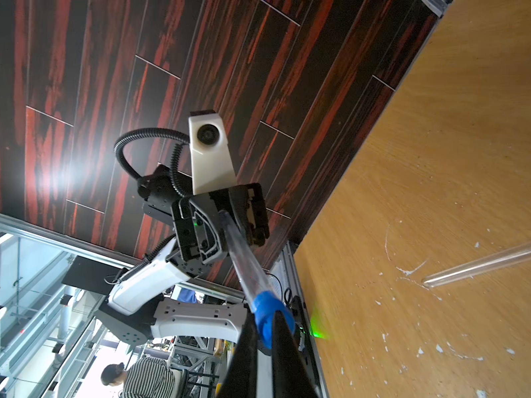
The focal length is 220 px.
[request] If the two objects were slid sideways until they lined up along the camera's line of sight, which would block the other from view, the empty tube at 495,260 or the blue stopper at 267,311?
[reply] the blue stopper
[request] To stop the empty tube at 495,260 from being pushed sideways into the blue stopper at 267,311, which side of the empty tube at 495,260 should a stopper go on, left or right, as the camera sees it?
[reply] left
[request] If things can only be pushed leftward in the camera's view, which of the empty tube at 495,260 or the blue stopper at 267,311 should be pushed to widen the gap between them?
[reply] the blue stopper
